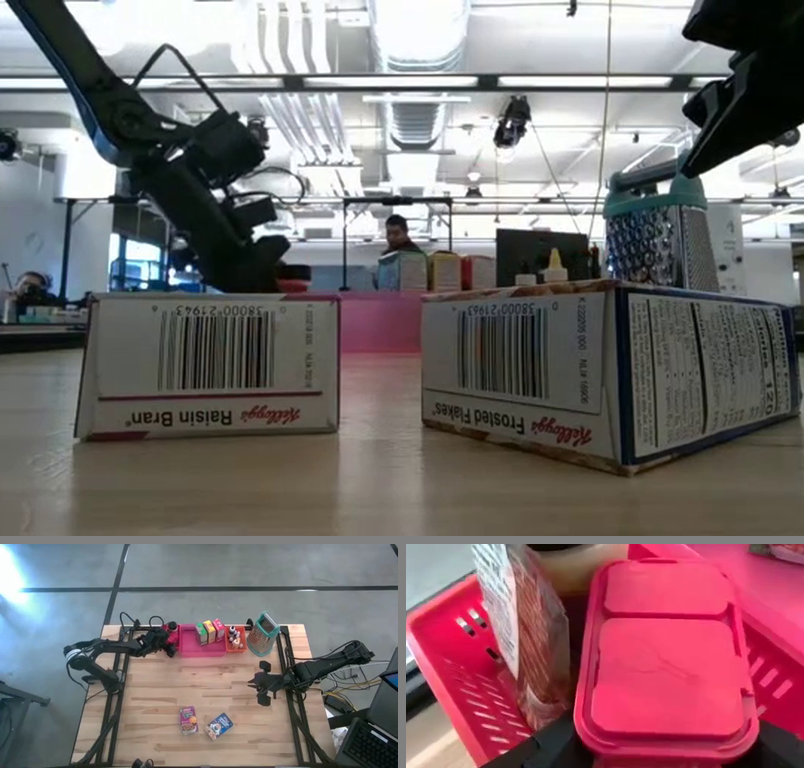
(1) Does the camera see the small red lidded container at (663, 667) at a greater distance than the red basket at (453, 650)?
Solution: No.
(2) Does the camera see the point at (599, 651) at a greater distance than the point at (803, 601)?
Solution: No.
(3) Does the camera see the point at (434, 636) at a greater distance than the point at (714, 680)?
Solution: Yes.
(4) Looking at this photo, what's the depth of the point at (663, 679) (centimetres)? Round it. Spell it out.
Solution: Eight centimetres.
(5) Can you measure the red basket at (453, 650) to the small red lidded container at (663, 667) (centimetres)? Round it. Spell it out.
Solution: Thirteen centimetres.
